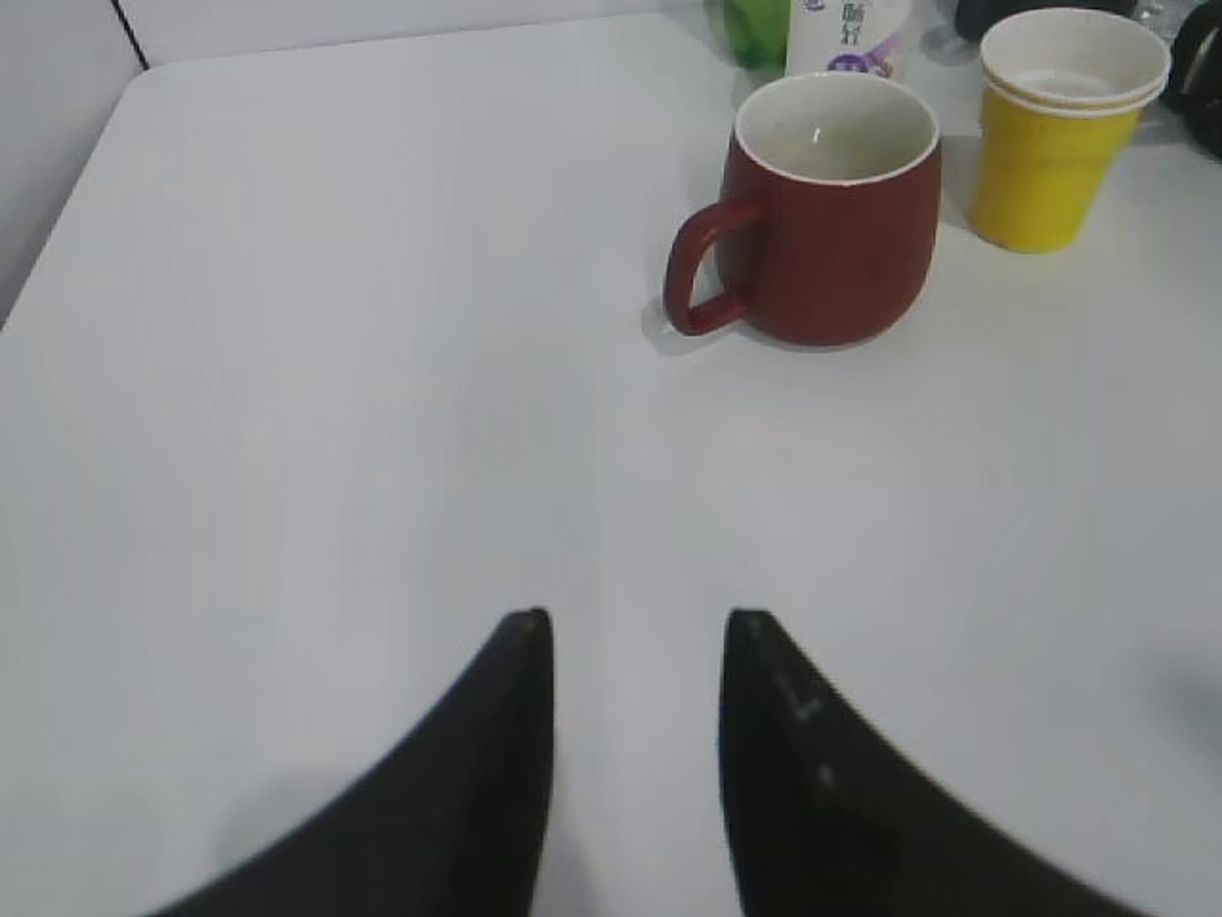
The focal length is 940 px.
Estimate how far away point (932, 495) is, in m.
0.339
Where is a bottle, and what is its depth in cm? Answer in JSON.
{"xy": [860, 37], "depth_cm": 43.9}
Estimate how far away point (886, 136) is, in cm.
38.6
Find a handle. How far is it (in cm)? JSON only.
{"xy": [722, 218], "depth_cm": 35.6}
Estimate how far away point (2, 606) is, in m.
0.337
